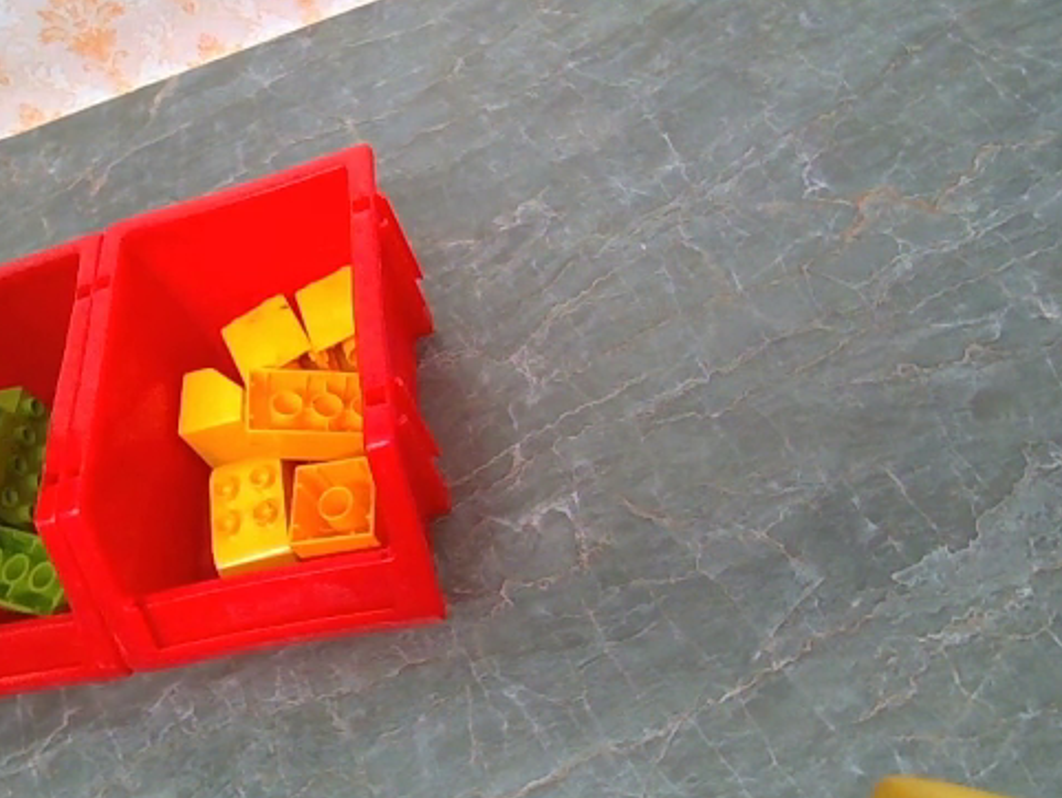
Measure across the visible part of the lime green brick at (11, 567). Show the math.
True size ≈ 3.3 cm
Edge pixels: (2, 607), (21, 532)
Size in pixels = √((21 − 2)² + (607 − 532)²) = 77 px
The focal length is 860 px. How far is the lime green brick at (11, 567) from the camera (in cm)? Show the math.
Depth = focal length × true size / size in pixels = 860 × 3.3 / 77 = 36.9 cm
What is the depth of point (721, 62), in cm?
40.6
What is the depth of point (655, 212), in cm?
37.6
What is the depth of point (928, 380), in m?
0.30
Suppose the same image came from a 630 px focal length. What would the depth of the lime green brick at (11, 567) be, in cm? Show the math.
Depth = focal length × true size / size in pixels = 630 × 3.3 / 77 = 27.0 cm
